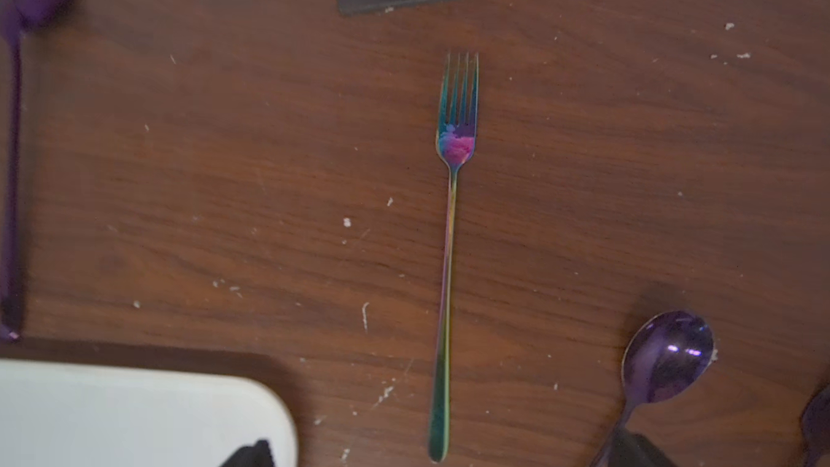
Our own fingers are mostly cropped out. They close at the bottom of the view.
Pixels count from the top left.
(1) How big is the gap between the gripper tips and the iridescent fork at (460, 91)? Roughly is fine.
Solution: The iridescent fork at (460, 91) sits 21 cm from the gripper's fingertips.
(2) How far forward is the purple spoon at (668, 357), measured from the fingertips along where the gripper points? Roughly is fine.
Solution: The axial distance from the jaws to the purple spoon at (668, 357) is 11 cm.
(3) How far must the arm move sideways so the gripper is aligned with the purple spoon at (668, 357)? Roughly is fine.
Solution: The lateral move that lines the hand up with the purple spoon at (668, 357) is 13 cm right.
